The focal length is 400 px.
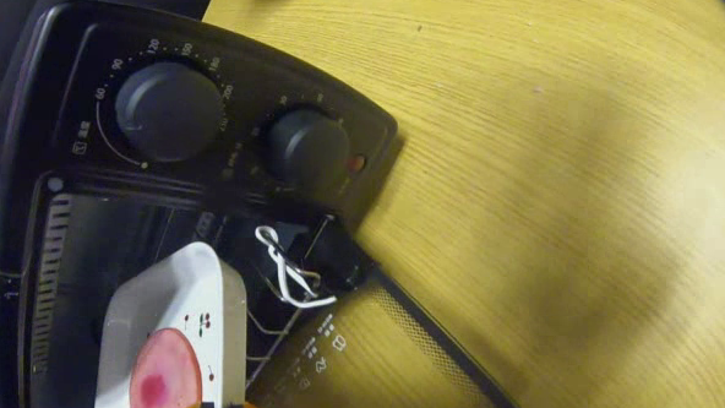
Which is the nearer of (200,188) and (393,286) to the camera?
(200,188)

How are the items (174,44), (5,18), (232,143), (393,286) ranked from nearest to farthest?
(174,44) < (232,143) < (393,286) < (5,18)

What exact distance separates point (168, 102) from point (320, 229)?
0.366ft

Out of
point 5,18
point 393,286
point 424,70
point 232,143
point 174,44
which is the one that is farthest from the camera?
point 5,18

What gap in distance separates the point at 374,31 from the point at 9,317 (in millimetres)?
289

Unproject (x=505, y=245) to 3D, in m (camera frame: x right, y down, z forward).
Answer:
(0.074, 0.021, 0.195)

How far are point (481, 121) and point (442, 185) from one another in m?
0.05

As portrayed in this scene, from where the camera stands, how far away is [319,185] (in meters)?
0.17

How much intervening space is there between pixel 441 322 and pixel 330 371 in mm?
88

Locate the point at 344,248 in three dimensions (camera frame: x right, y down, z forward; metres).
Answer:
(-0.008, 0.024, 0.192)

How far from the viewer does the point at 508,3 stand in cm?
19.9

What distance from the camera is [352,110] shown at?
0.585ft

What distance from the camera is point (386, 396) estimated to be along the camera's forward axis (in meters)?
0.21

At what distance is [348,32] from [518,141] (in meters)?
0.16

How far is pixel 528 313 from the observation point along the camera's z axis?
0.18 m

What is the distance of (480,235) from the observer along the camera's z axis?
0.20 meters

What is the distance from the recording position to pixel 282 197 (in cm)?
17.4

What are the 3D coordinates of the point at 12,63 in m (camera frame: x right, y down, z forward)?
(-0.463, -0.259, 0.377)

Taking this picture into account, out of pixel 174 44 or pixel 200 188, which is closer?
pixel 174 44

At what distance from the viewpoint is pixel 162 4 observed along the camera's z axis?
495 millimetres

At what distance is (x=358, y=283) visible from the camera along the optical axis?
18.5 centimetres

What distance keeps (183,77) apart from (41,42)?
46mm

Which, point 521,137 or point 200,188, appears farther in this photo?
point 521,137
